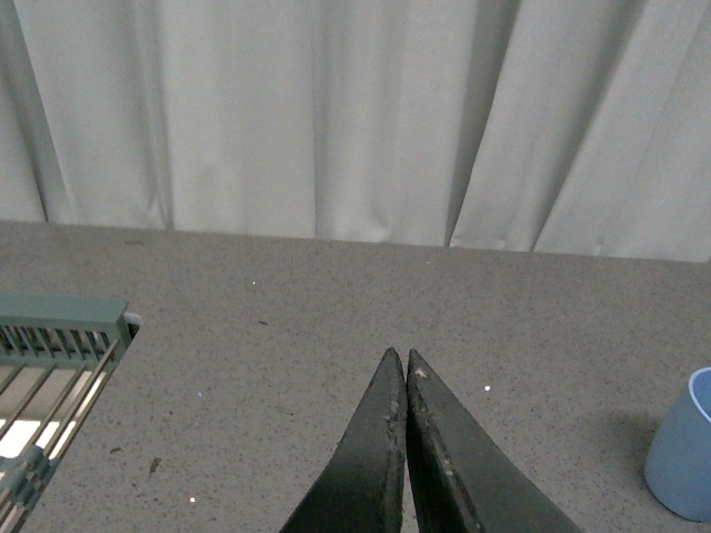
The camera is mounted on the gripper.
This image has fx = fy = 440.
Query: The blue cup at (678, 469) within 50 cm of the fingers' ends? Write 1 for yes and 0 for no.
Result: 1
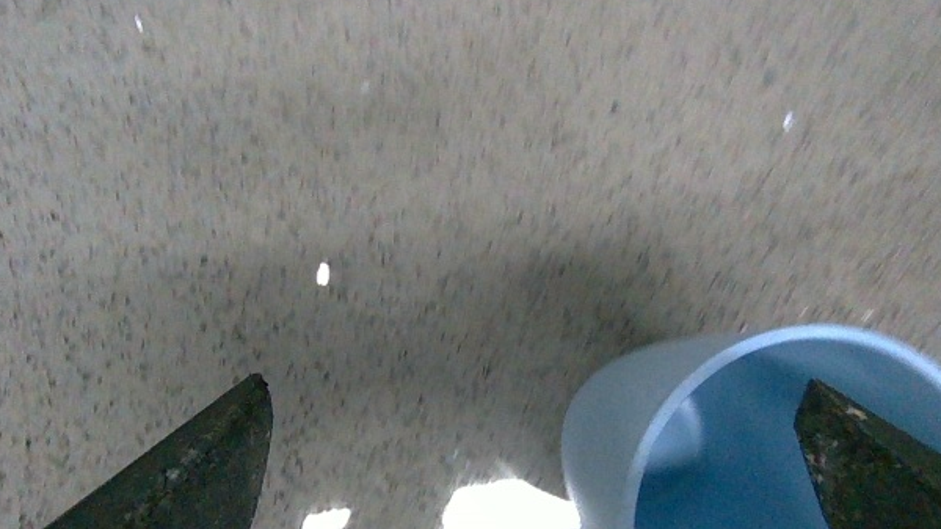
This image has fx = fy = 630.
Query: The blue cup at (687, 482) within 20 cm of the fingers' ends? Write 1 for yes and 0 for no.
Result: 1
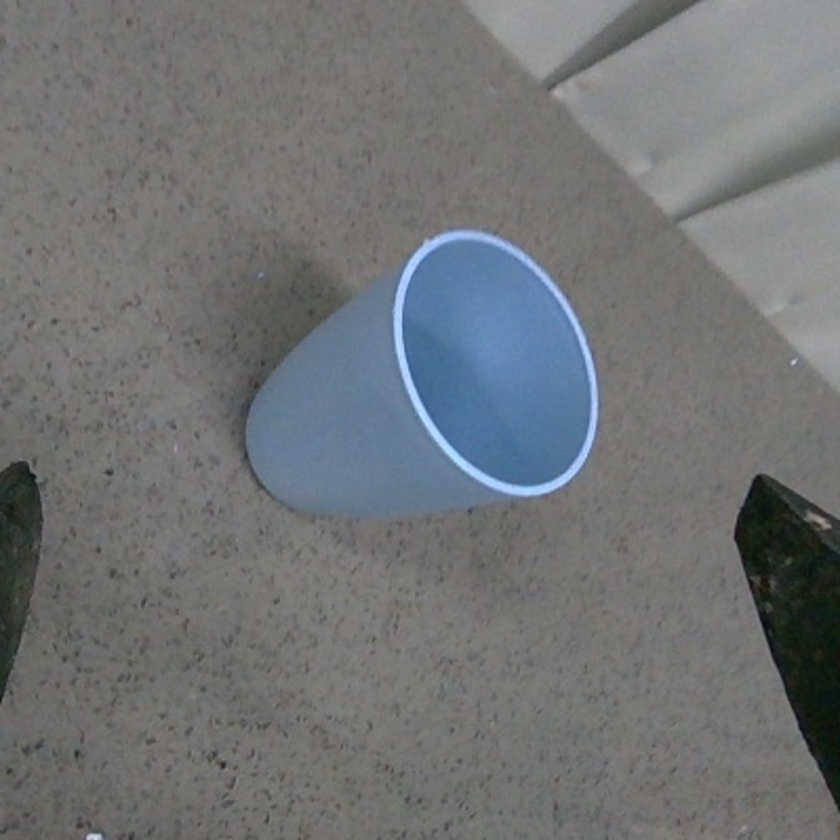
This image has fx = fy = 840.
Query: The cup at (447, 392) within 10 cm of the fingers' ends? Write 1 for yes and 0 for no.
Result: 0
